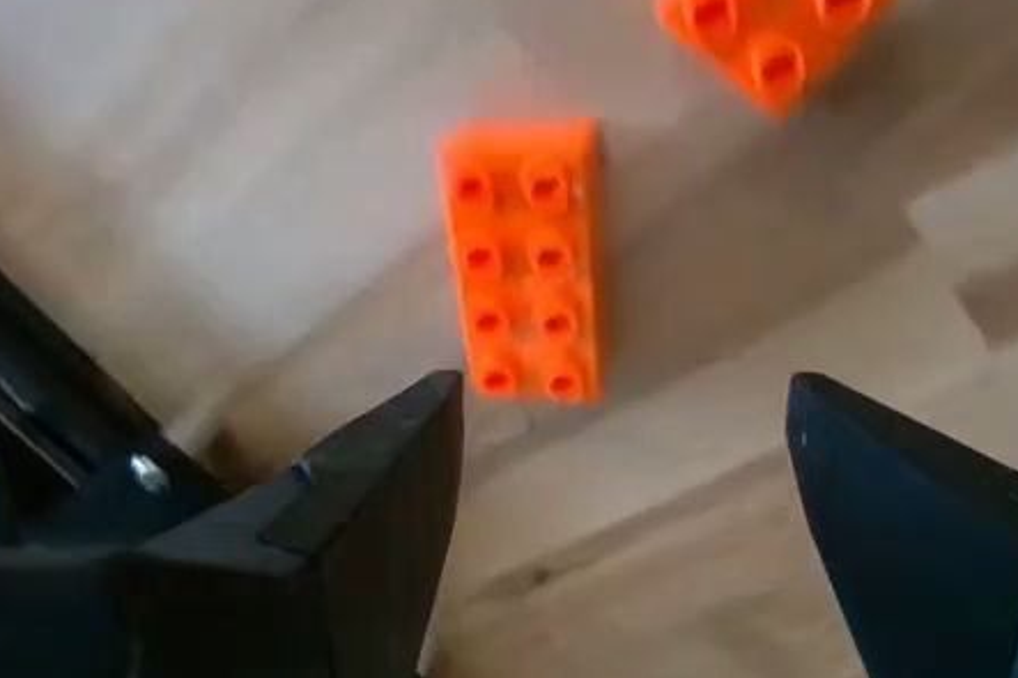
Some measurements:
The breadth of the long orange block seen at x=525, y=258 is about 3.4 centimeters.
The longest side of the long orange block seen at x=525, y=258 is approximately 6.6 centimeters.
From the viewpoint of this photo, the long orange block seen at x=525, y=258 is 16.8 centimeters away.
